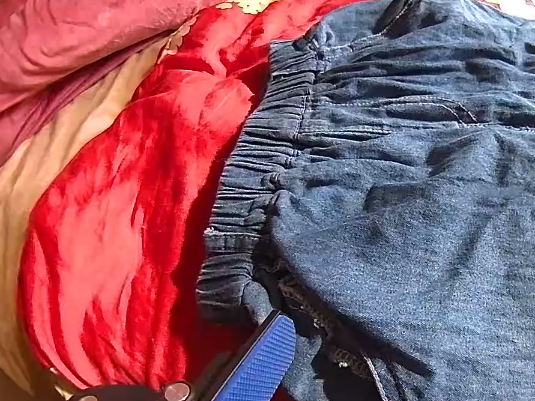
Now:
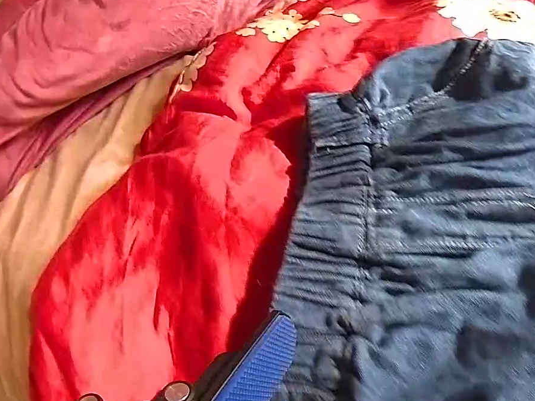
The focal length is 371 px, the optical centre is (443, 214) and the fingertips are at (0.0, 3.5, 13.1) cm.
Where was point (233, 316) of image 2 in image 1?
[194, 199]
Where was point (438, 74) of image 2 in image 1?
[377, 22]
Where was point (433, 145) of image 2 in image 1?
[362, 64]
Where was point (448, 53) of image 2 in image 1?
[386, 5]
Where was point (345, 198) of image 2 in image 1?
[289, 103]
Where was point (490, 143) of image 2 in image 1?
[410, 61]
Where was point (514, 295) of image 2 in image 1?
[421, 167]
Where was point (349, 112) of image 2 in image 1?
[301, 50]
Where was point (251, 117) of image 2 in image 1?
[226, 71]
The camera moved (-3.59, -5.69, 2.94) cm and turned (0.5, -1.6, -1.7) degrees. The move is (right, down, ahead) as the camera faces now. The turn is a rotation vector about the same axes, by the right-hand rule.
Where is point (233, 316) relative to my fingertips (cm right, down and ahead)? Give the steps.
In image 1: (194, 199)
Lens distortion: too large to triangulate
Depth by eye ≈ 14.4 cm
Right of the camera ≈ -9.5 cm
Down from the camera ≈ 4.6 cm
Offset = (right, down, depth) - fingertips = (-9.5, 4.6, 14.4) - (0.0, 3.5, 13.1) = (-9.5, 1.1, 1.3) cm
Between the fingers? no
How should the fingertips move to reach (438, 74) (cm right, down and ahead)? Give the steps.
In image 1: (377, 22)
Lens distortion: too large to triangulate
Depth by eye ≈ 23.2 cm
Right of the camera ≈ -0.3 cm
Down from the camera ≈ -9.2 cm
Offset = (right, down, depth) - fingertips = (-0.3, -9.2, 23.2) - (0.0, 3.5, 13.1) = (-0.3, -12.7, 10.1) cm
Between the fingers? no
